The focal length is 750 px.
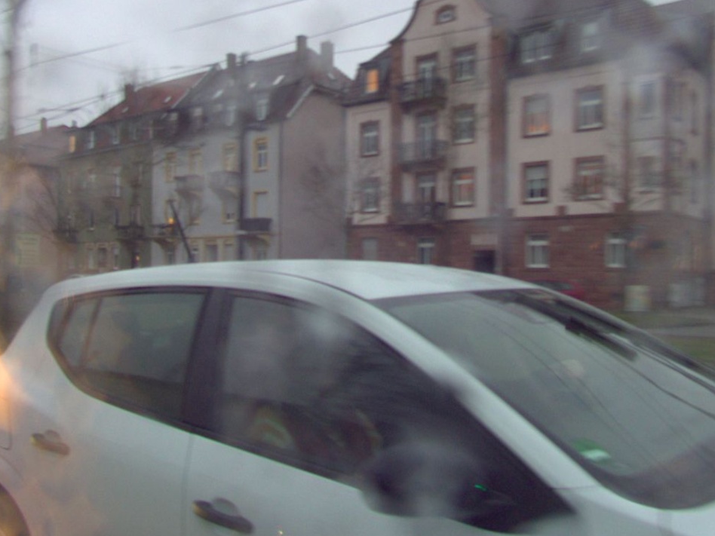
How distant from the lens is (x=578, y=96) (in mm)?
38465

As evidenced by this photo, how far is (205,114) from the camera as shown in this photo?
184 ft

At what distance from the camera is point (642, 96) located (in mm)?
36801

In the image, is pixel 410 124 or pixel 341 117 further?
pixel 341 117

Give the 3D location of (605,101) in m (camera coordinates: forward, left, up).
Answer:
(37.56, -12.08, 7.92)

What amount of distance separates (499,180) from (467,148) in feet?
8.85

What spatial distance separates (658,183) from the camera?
2982 centimetres

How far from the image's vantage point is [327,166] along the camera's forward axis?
5426 cm

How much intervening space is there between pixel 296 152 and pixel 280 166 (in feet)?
5.13

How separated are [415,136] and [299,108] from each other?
10839mm

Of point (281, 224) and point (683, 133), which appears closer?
point (683, 133)

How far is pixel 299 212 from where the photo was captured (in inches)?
2037

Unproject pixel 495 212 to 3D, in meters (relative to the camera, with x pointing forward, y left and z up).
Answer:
(40.77, -7.34, 2.91)

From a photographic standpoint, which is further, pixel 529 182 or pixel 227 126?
pixel 227 126

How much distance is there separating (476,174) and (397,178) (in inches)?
202

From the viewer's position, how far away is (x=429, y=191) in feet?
143

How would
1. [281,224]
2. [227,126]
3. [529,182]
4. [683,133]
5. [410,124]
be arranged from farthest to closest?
[227,126] → [281,224] → [410,124] → [529,182] → [683,133]

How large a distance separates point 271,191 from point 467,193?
15.1 meters

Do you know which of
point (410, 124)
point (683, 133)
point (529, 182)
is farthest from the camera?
point (410, 124)

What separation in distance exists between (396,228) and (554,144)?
972cm

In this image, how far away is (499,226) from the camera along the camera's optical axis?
4070cm

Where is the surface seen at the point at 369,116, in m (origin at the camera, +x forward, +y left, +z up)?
(46.32, -0.76, 9.08)

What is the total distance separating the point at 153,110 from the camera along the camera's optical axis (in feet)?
93.0
